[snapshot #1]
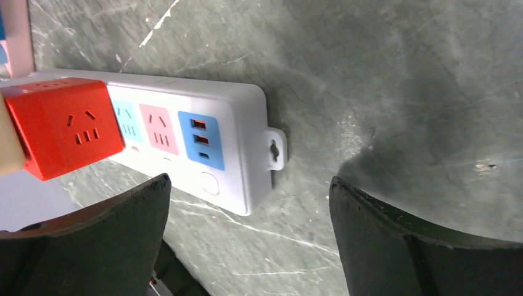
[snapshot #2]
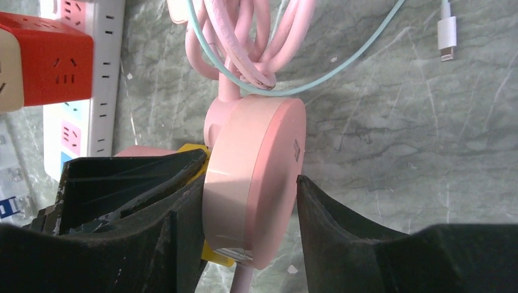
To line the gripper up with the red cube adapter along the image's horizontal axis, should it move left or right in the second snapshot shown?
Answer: left
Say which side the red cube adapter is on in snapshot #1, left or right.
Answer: left
